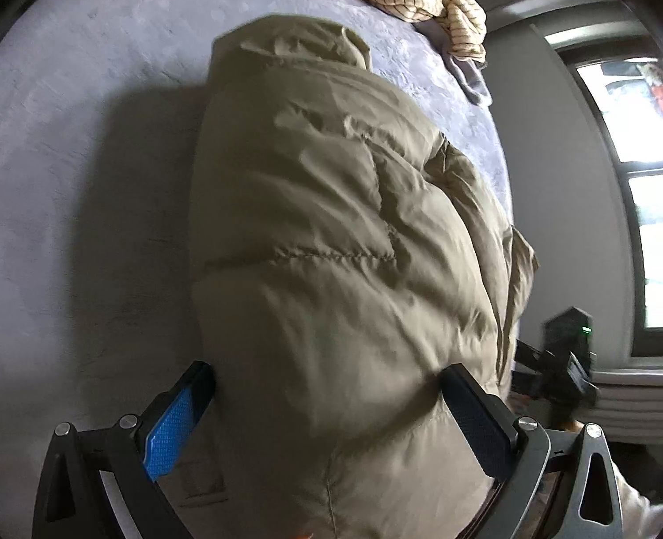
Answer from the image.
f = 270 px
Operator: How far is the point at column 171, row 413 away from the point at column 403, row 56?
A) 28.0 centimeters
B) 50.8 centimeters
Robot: B
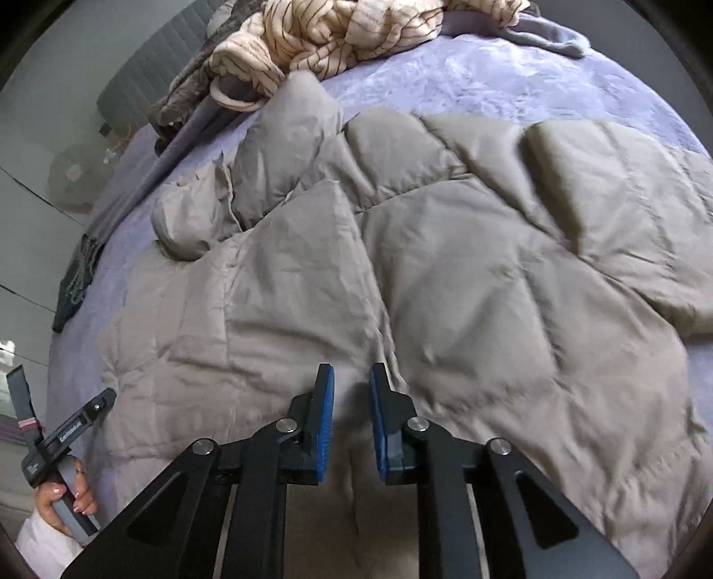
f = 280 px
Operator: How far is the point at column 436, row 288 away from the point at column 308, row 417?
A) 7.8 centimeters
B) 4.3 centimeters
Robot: A
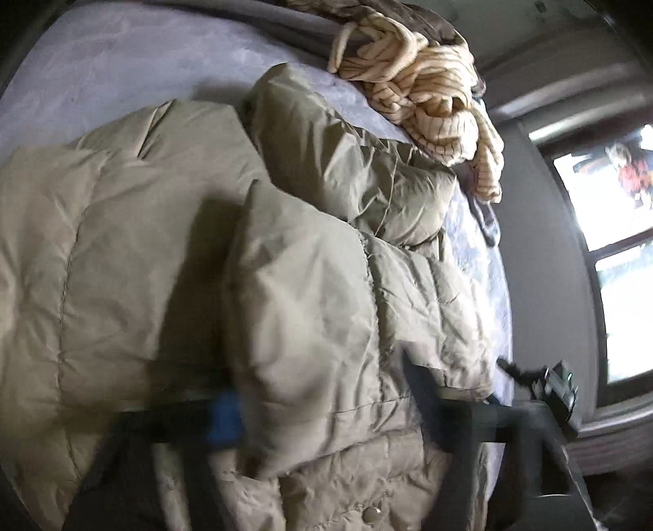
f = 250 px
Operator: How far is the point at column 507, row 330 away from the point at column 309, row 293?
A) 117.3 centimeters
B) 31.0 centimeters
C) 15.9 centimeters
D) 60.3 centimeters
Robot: D
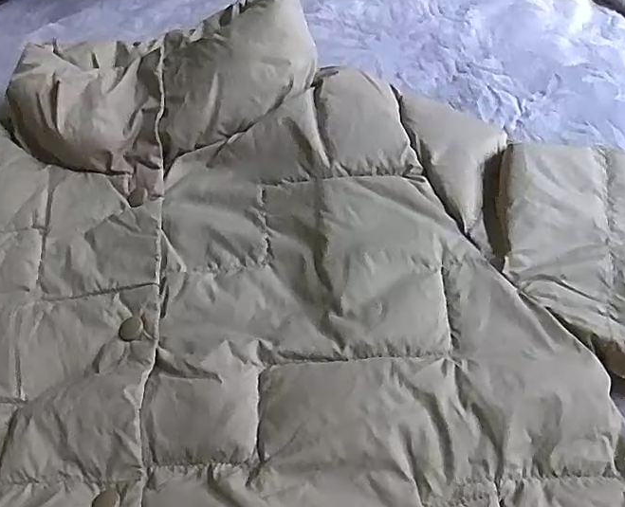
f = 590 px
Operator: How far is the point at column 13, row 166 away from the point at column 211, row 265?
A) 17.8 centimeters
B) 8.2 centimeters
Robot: A
